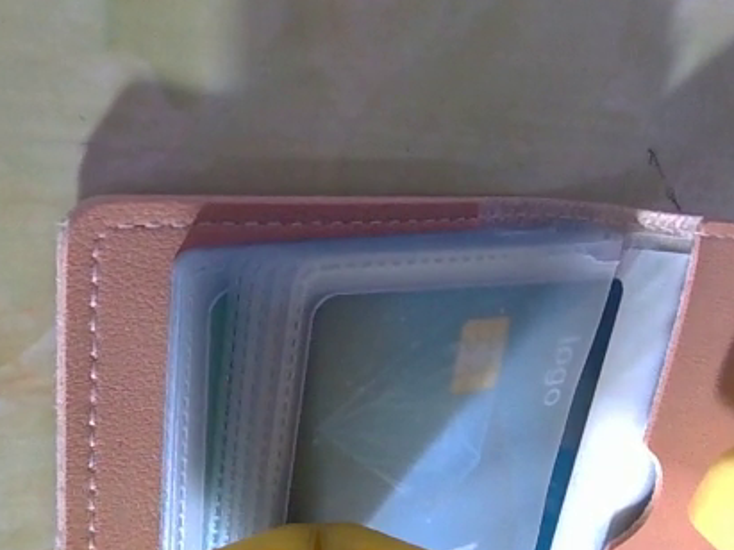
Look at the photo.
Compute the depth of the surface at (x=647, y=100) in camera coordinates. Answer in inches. Somewhere near 4.8 in.
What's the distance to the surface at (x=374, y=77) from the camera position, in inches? I'd estimate 3.6 in.
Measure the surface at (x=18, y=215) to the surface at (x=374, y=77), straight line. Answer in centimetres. ~4.6 cm
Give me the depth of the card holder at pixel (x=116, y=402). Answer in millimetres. The depth is 81 mm.
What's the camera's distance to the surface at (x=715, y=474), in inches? Estimated at 4.8 in.
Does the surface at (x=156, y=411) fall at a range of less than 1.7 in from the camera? No
